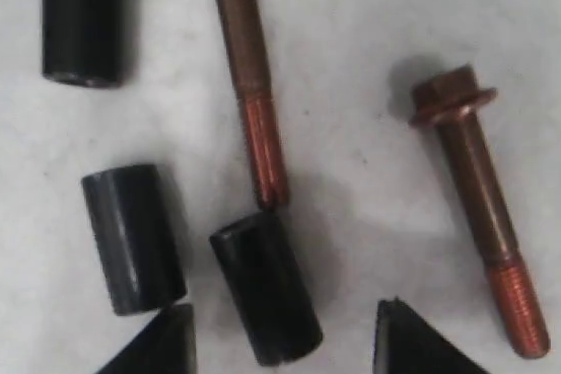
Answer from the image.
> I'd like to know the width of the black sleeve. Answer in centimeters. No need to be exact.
Around 2 cm.
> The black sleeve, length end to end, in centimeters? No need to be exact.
Around 4 cm.
